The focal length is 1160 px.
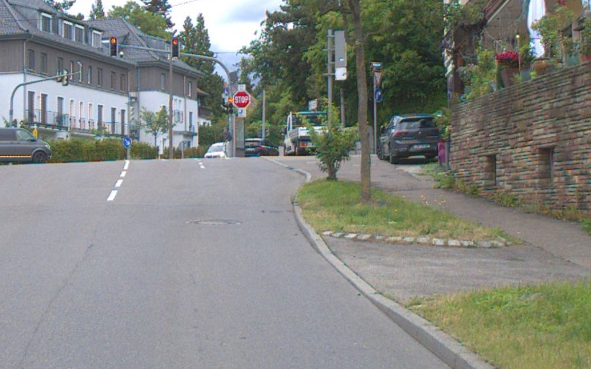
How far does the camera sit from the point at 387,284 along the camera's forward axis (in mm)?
10990

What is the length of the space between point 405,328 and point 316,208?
32.3 feet

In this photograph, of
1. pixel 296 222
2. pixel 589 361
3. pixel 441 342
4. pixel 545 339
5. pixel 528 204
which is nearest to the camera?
pixel 589 361

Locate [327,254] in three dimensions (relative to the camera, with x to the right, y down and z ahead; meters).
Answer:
(0.36, 0.75, 13.42)

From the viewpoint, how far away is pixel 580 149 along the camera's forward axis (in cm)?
1790

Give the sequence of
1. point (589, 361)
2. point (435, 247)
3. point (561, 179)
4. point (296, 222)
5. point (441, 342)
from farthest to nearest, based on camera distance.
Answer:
point (561, 179) → point (296, 222) → point (435, 247) → point (441, 342) → point (589, 361)

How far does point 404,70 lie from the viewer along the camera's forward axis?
5292 cm

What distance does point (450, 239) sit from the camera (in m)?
14.3

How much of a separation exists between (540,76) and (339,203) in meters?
4.32

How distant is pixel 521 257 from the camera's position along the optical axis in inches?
529

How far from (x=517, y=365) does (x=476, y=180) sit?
16.6 metres

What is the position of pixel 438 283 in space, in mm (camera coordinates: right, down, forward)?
(1322, 872, 11068)

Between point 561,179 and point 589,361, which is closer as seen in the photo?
point 589,361

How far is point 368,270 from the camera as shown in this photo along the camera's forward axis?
11916 mm

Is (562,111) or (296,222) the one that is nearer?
(296,222)

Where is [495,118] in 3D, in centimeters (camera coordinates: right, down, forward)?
(373, -120, 2226)

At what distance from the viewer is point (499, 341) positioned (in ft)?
24.7

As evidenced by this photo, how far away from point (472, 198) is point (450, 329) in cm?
1404

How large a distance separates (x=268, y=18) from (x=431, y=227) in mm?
56205

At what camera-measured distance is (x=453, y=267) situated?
12344 millimetres

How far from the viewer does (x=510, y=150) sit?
21223 mm

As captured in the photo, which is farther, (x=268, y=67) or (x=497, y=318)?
(x=268, y=67)

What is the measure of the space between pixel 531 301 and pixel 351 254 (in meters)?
5.11
